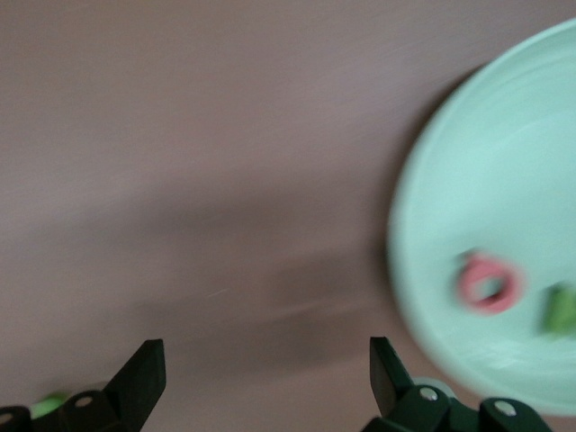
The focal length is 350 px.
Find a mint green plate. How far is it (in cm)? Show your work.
Position in the image: (489, 179)
Endpoints: (482, 70), (482, 393)
Size in the image = 393 − 70 = 323 px
Actual size ≈ 17.2 cm
Distance from the camera = focal length × actual size / size in the image = 350 × 17.2 / 323 = 18.6 cm
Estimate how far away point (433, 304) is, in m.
0.193
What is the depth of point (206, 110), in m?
0.191
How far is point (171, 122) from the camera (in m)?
0.193
